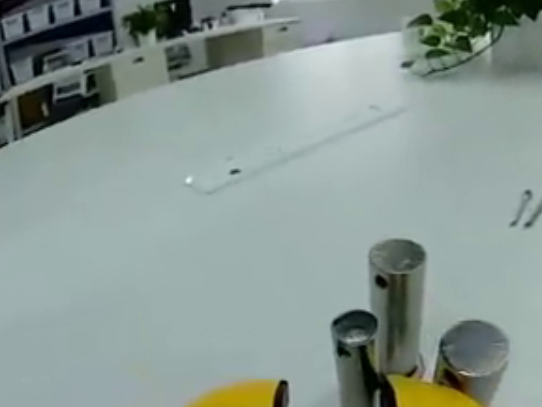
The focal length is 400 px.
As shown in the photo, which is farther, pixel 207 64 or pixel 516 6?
pixel 207 64

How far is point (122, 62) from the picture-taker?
2.525 m

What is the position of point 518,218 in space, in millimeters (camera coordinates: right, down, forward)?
(168, 10, 232)

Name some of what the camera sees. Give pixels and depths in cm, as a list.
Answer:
- small pin (355, 374): 11.0 cm

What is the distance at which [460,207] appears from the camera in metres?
0.259

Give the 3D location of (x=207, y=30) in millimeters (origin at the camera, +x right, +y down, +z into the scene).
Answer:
(-582, -1472, 3163)

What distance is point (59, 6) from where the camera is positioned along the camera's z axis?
12.686 feet

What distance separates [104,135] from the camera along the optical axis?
58.4cm

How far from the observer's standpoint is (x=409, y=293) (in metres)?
0.124

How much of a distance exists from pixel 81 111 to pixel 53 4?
1.453 metres

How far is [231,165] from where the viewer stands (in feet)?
1.263

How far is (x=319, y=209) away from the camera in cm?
28.8

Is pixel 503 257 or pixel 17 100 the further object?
pixel 17 100

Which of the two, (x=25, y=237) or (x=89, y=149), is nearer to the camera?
(x=25, y=237)

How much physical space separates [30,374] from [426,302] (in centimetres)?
22.2

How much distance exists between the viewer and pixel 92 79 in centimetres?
391.9

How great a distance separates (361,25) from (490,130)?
3.049 meters

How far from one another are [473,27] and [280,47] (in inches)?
105.79
